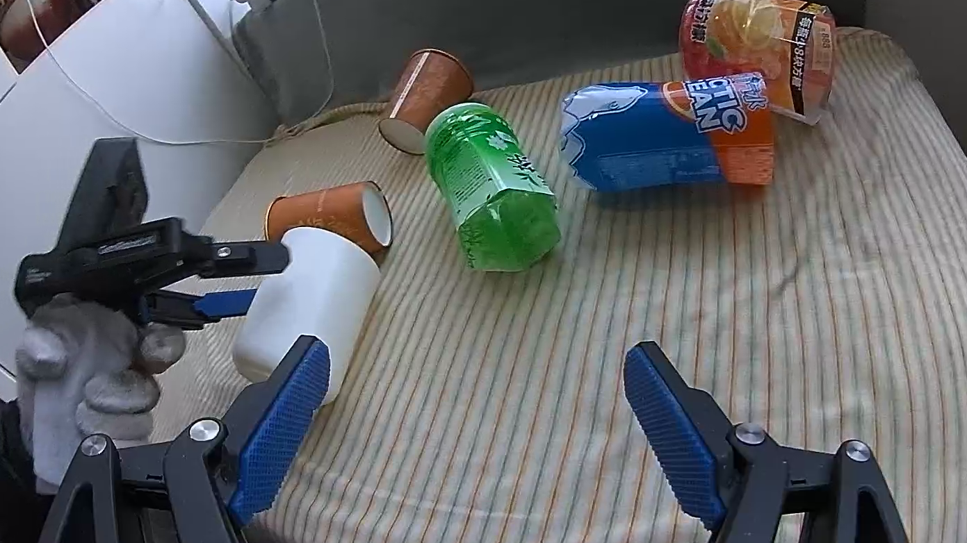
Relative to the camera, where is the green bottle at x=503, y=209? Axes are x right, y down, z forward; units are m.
(0.016, -0.011, 0.224)

